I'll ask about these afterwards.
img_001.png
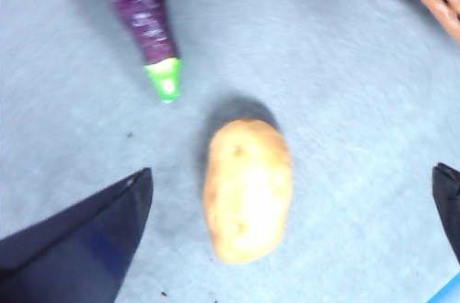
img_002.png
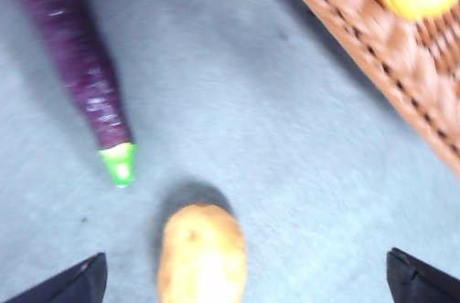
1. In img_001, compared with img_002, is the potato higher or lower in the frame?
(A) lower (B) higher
(B)
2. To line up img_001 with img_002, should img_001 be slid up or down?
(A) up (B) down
(B)
